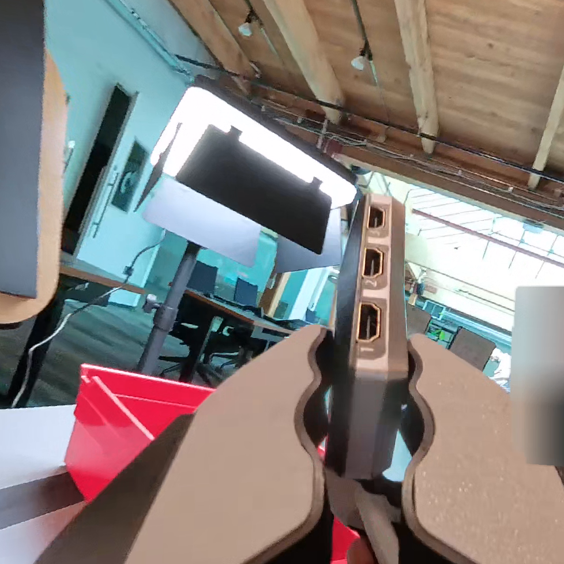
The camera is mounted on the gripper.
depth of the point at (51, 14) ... 5036mm
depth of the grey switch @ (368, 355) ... 110mm
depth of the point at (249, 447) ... 84mm
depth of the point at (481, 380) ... 96mm
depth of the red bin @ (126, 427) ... 399mm
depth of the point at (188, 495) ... 75mm
